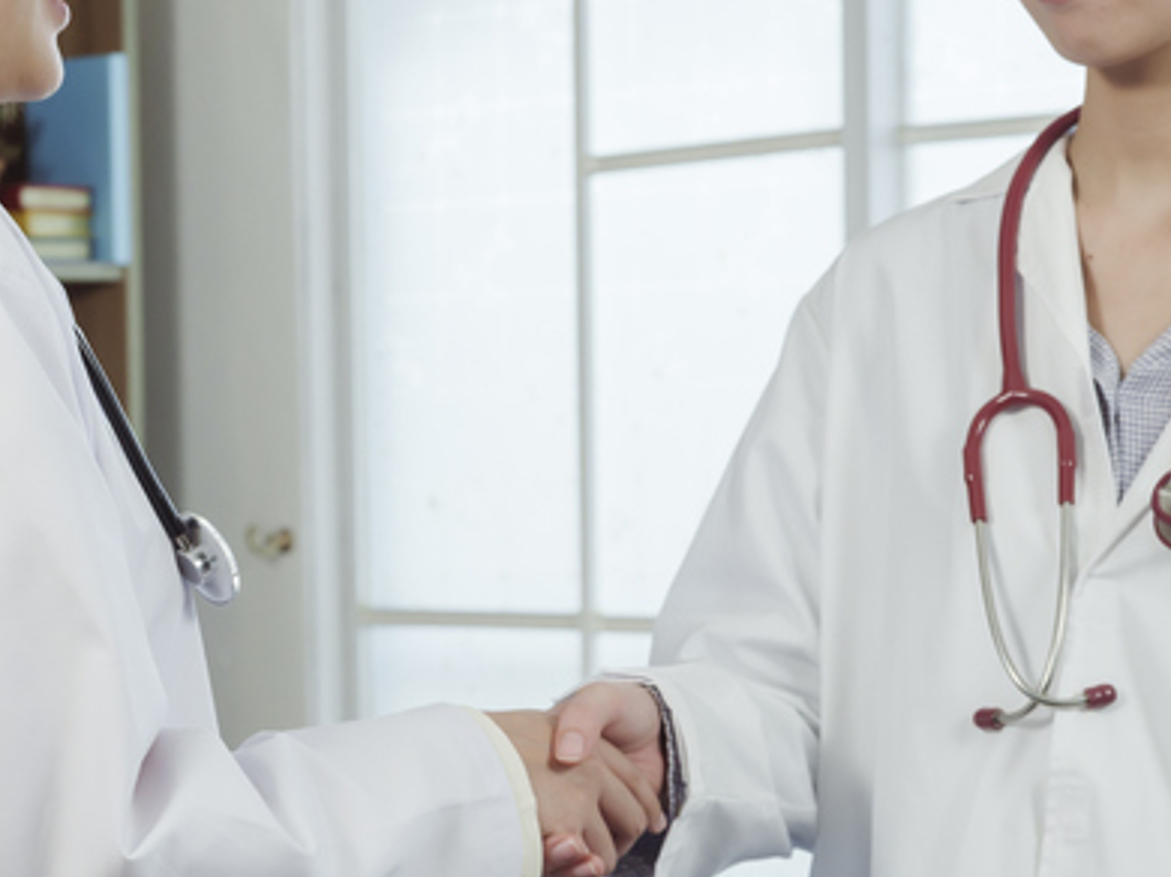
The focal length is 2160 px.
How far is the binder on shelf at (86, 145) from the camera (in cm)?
299.0
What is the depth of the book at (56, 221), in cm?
297.9
